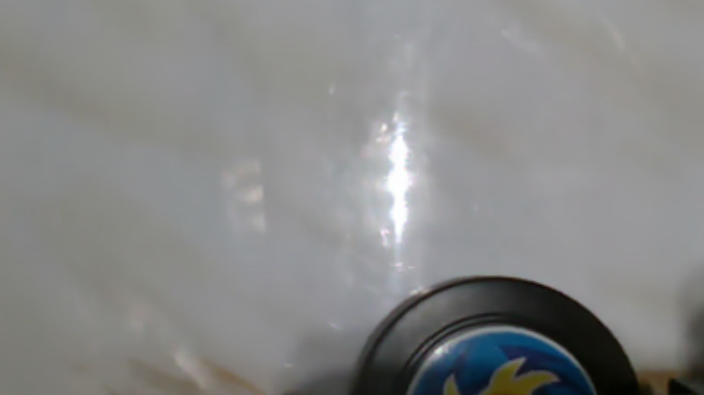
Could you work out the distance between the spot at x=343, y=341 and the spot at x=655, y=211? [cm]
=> About 9.6 cm.
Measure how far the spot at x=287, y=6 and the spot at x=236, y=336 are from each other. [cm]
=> About 9.7 cm.
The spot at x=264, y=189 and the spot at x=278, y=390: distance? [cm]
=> About 5.7 cm.
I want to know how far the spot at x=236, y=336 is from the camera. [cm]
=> About 23.1 cm.
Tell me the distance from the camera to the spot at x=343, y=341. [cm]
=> About 23.1 cm.
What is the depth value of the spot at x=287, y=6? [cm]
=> About 24.0 cm.
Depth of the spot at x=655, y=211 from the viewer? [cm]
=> About 23.5 cm.
